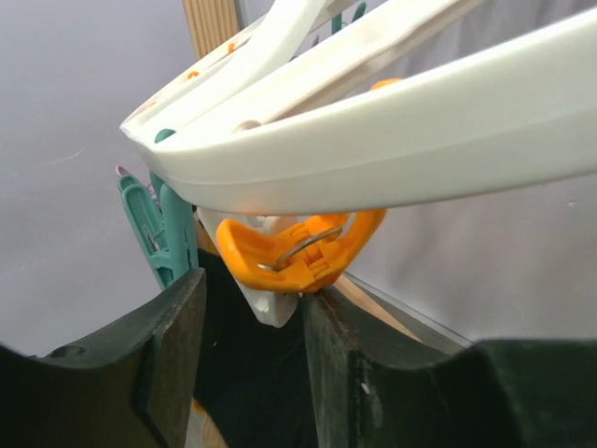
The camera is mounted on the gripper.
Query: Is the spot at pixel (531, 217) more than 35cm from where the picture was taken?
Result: Yes
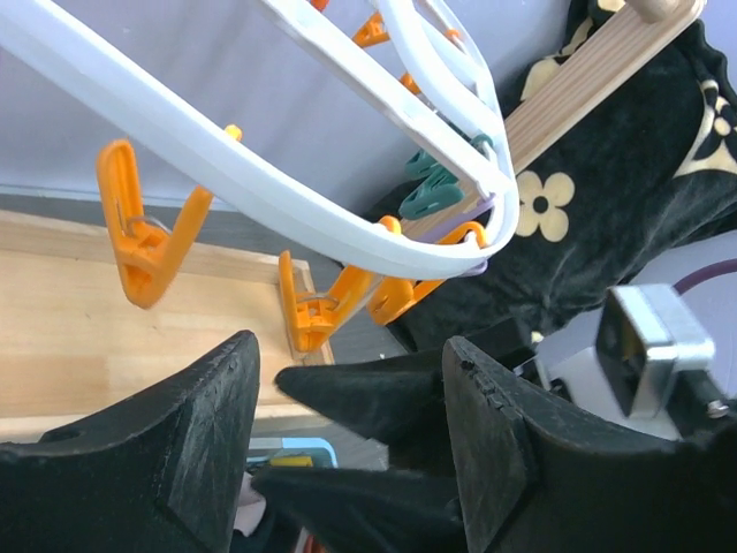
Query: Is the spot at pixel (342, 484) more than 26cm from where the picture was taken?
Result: No
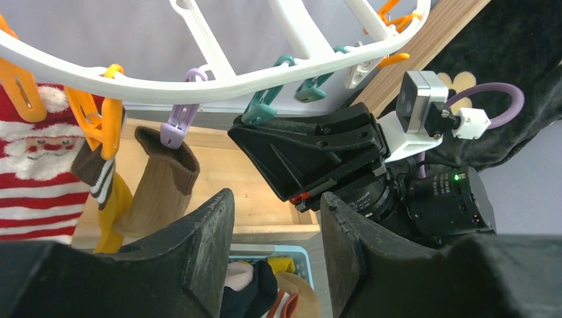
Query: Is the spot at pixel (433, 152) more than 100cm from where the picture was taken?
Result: No
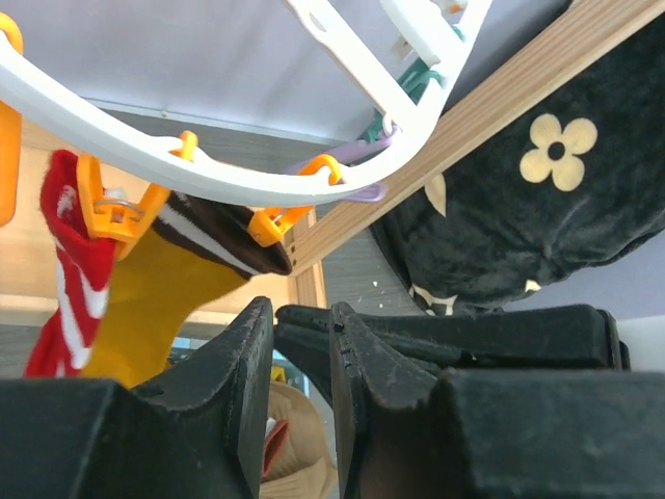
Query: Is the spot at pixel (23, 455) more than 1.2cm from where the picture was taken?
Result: Yes
